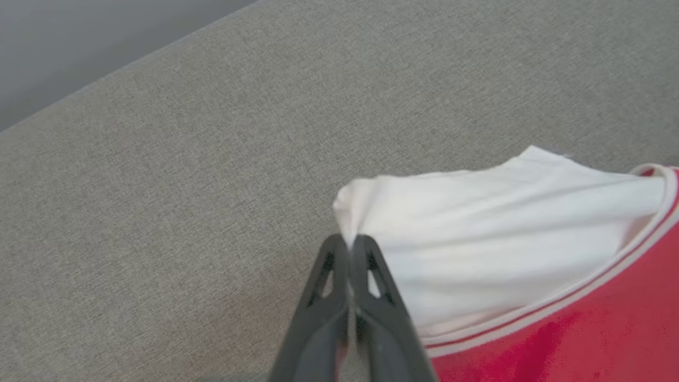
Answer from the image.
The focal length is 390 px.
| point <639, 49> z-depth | 275 millimeters |
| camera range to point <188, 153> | 257 millimeters |
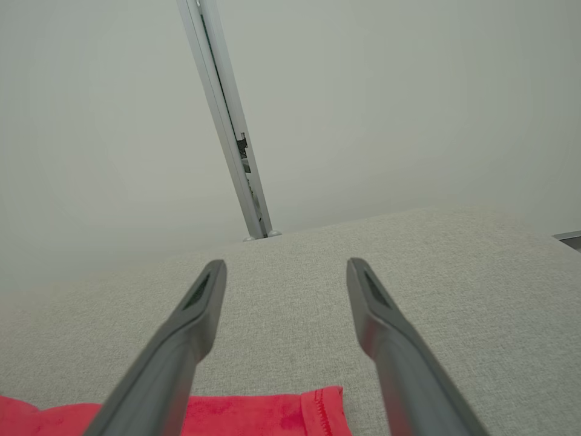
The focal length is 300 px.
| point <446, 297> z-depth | 292 millimeters |
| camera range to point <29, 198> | 742 millimeters |
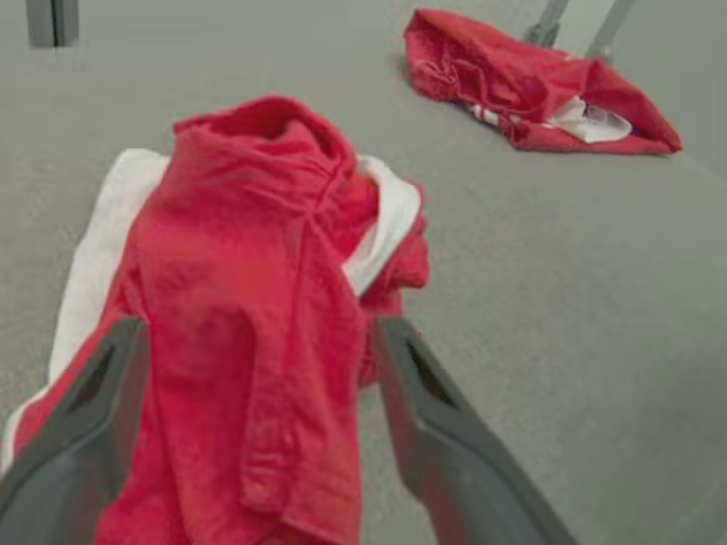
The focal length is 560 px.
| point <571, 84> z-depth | 476 millimeters |
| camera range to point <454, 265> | 319 millimeters |
